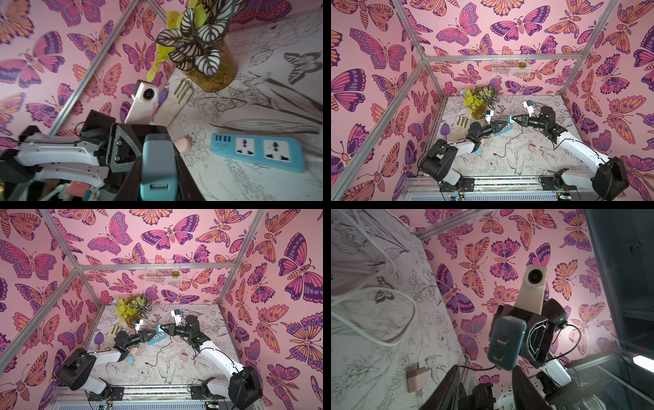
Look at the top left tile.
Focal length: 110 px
[request] How far away is the teal power strip at column 257, row 153 from the hand's fingertips?
[reply] About 247 mm.
[request] How far away is the USB port at column 158, row 186 from the hand's fingertips?
[reply] Close to 21 mm.
